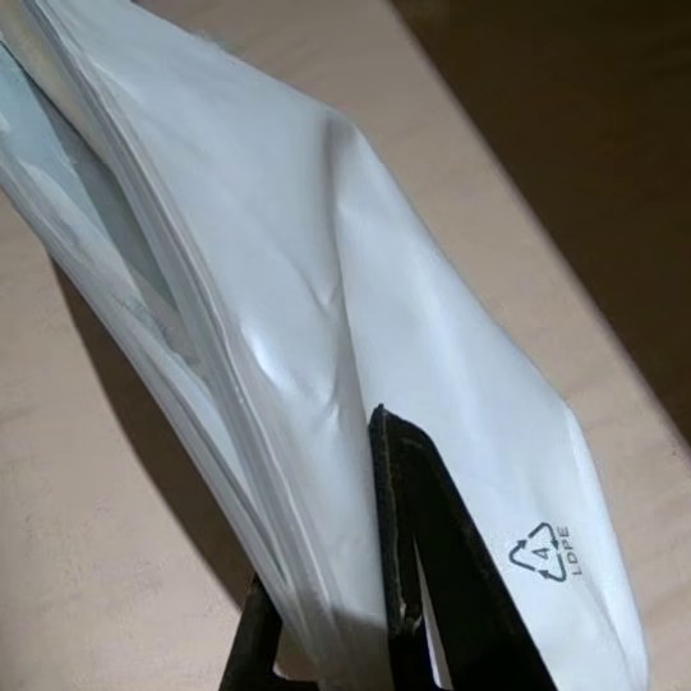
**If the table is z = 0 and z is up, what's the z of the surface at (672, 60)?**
0.0 centimetres

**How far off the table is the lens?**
21.8 centimetres

